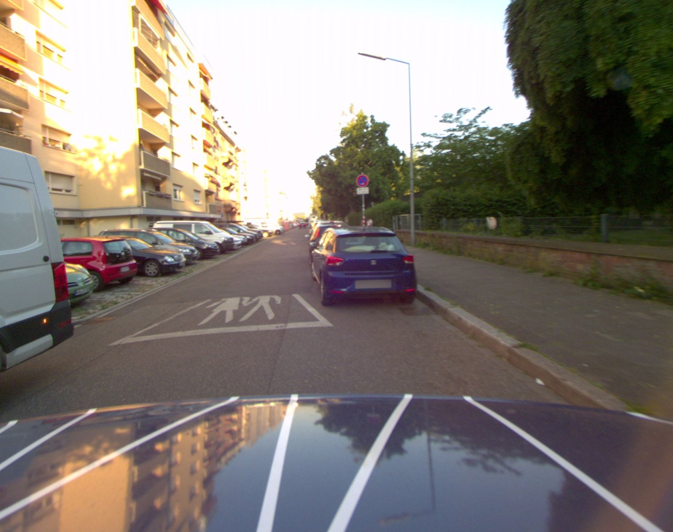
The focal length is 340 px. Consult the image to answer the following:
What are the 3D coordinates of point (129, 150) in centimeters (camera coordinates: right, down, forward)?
(-1357, -753, 1980)

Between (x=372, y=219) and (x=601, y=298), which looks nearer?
(x=601, y=298)

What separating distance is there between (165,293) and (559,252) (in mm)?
9485

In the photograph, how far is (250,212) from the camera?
5450cm

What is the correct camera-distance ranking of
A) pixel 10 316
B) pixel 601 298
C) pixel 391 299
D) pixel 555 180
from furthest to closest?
pixel 555 180
pixel 601 298
pixel 391 299
pixel 10 316

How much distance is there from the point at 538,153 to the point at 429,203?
8027 millimetres

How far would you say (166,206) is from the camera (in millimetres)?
23908

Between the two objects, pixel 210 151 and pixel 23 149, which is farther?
pixel 210 151

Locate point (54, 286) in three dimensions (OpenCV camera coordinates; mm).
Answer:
(-3089, 238, 3366)

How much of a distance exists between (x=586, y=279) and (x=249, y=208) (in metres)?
57.1

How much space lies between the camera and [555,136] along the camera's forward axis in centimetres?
607

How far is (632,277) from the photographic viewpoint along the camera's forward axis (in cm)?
579

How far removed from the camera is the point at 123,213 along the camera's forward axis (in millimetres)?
19708

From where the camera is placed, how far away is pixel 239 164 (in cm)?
4947

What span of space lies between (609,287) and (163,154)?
27371 millimetres

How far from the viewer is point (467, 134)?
14.5 meters

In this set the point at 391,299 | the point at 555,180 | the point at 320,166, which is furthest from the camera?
the point at 320,166

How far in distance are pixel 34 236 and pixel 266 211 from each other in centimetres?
7239

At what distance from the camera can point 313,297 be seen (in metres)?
7.75

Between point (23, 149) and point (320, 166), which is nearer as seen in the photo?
point (23, 149)

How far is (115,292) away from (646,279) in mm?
11519

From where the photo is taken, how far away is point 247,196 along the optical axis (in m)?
55.9

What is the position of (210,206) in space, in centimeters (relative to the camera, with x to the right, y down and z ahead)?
(-1403, -649, 3516)
